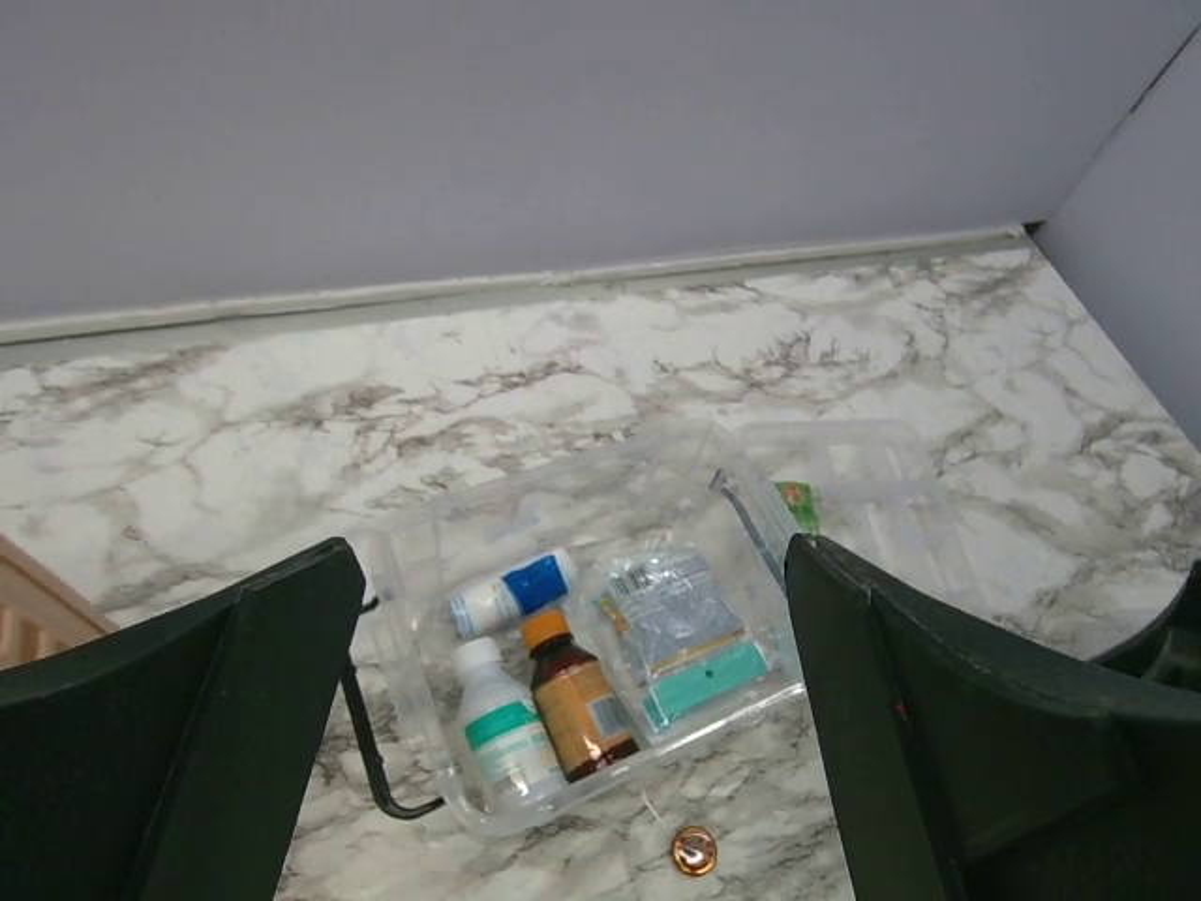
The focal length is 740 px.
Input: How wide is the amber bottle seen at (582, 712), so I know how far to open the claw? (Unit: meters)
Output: 0.042
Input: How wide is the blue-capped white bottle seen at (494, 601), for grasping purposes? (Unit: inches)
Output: 1.1
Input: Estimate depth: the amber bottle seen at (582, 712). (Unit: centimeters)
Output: 41.1
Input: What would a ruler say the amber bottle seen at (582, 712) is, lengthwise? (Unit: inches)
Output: 3.8
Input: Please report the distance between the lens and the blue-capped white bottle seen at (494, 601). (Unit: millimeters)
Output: 452
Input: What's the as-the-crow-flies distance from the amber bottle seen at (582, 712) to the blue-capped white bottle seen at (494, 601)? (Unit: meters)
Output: 0.088
